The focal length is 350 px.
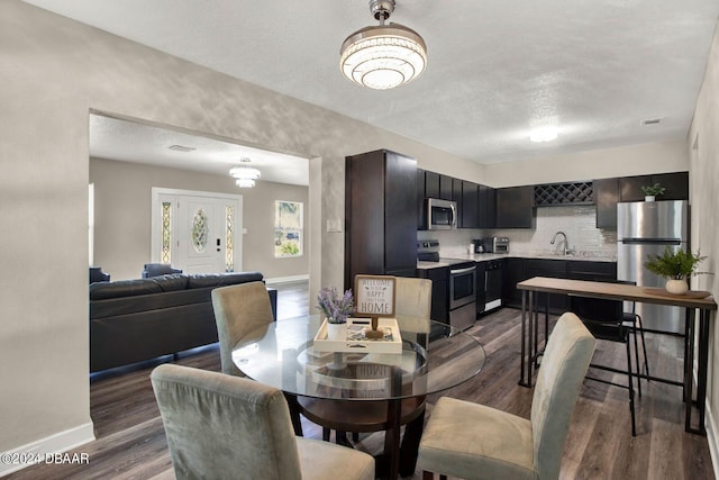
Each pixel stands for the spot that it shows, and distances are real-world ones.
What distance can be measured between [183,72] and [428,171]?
10.1 ft

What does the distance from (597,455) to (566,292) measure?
1103mm

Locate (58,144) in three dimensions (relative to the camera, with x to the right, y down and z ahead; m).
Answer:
(-1.77, -0.56, 2.07)

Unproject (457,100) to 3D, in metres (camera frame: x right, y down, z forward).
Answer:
(0.94, -1.34, 3.37)

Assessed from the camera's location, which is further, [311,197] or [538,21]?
[311,197]

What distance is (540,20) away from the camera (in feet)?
6.87

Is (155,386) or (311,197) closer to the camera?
(155,386)

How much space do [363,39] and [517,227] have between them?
201 inches

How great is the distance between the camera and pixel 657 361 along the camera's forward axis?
11.4 feet

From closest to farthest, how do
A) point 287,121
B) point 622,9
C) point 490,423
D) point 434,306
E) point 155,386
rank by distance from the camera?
point 155,386 < point 490,423 < point 622,9 < point 287,121 < point 434,306

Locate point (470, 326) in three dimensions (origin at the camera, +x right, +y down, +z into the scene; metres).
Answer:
(1.49, 1.16, 4.73)

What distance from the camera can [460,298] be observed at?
452cm

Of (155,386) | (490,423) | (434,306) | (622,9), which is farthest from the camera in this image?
(434,306)

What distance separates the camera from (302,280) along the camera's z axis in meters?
9.28

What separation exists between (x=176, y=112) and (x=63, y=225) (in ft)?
3.43

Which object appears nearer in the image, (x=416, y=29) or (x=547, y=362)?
(x=547, y=362)

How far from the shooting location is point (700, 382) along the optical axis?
2.35 meters

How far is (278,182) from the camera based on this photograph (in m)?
8.71

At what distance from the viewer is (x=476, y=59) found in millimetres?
2555

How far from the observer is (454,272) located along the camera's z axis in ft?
14.5

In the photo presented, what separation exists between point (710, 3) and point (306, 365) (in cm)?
288

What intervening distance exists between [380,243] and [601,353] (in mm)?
2645

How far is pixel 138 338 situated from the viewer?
3.17 metres
